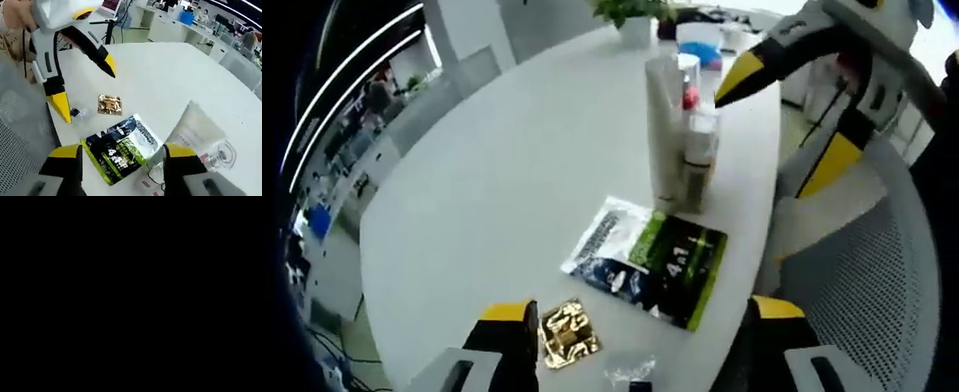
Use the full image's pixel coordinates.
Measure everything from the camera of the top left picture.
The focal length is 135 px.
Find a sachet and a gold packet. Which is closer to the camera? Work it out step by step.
Sachet: at (119, 150), depth ≈ 25.8 cm
Gold packet: at (110, 104), depth ≈ 35.8 cm
Comparison: 25.8 < 35.8
Closer: sachet
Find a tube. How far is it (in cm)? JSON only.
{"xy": [195, 128], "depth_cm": 13.0}
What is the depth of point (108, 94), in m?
0.389
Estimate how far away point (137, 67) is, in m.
0.538
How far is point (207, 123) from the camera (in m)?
0.118
